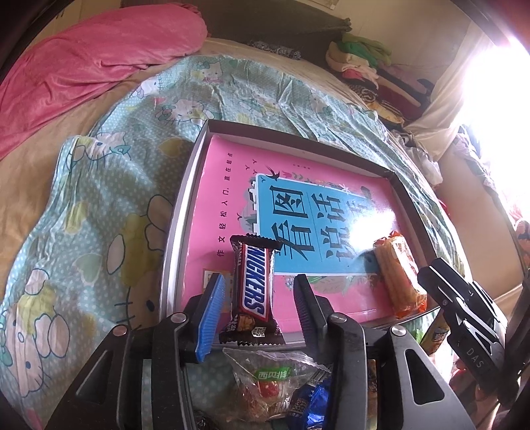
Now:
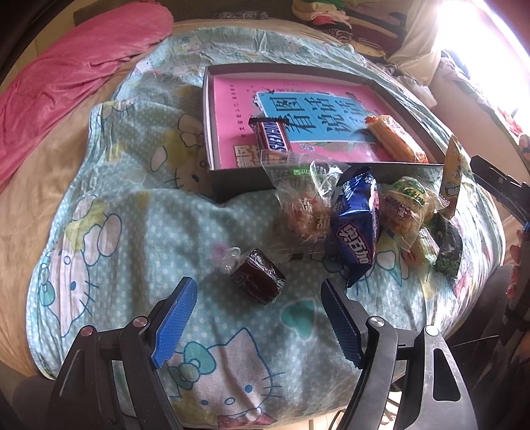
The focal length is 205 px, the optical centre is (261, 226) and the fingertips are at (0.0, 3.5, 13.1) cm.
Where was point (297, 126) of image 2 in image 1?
[292, 247]
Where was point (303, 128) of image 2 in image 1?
[298, 250]
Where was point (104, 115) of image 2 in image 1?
[75, 156]
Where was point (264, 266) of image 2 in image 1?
out of view
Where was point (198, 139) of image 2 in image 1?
[165, 240]
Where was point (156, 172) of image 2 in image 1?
[109, 277]
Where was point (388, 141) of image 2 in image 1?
[391, 277]
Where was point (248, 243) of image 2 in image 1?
[197, 405]
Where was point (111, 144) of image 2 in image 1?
[74, 201]
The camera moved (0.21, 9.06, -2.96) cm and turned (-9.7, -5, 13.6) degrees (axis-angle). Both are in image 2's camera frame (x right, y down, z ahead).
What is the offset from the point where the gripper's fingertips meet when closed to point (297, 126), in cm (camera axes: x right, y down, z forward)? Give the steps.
In image 1: (292, 247)
Lens distortion: too large to triangulate
Estimated depth ≈ 20.6 cm
Right of the camera ≈ 4.1 cm
Down from the camera ≈ -11.1 cm
Offset = (right, down, depth) − fingertips = (4.1, -11.1, 20.6) − (0.0, 3.5, 13.1) = (4.1, -14.6, 7.5) cm
Would the fingertips close on that exact spot? no
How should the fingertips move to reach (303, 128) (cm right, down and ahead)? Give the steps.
In image 1: (298, 250)
Lens distortion: too large to triangulate
Estimated depth ≈ 20.6 cm
Right of the camera ≈ 4.7 cm
Down from the camera ≈ -11.0 cm
Offset = (right, down, depth) − fingertips = (4.7, -11.0, 20.6) − (0.0, 3.5, 13.1) = (4.7, -14.5, 7.5) cm
Would the fingertips close on that exact spot? no
